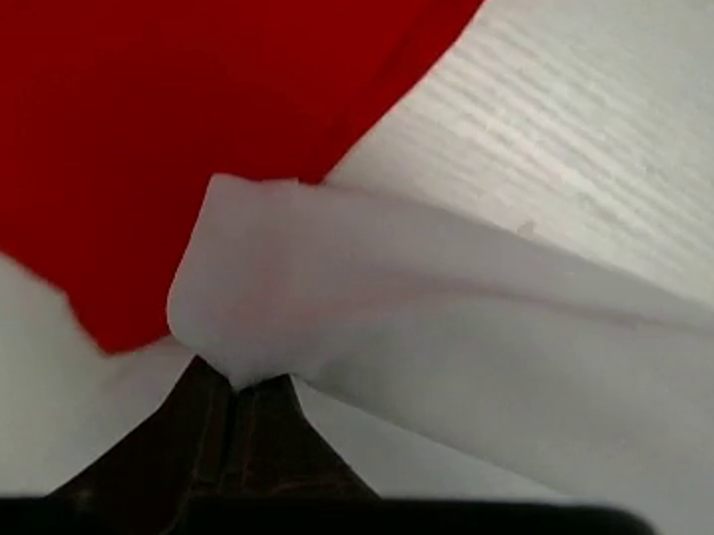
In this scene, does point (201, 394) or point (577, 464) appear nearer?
point (201, 394)

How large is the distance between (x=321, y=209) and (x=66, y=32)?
0.08 meters

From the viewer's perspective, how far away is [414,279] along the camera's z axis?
211 mm

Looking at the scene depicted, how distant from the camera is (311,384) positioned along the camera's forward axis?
21.7 centimetres

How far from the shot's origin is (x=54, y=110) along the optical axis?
0.19m

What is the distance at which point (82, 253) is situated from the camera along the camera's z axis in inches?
7.59

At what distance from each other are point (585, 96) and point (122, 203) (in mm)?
121

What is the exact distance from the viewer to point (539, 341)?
214 mm

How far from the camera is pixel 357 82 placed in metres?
0.19

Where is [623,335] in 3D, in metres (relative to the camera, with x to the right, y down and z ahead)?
(0.070, 0.018, 0.215)

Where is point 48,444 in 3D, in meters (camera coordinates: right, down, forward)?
(-0.092, 0.053, 0.225)

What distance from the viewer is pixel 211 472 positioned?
8.6 cm

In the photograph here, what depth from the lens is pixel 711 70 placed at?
0.678 feet

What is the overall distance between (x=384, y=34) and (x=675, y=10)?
76 millimetres

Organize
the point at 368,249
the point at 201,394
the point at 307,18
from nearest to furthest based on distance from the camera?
the point at 201,394 < the point at 307,18 < the point at 368,249

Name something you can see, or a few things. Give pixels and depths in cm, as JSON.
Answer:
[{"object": "white t-shirt", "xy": [446, 313], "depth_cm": 21.1}, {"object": "folded red t-shirt", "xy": [88, 14], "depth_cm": 18.4}]

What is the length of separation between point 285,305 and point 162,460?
0.373 feet

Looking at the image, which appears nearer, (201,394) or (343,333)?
(201,394)
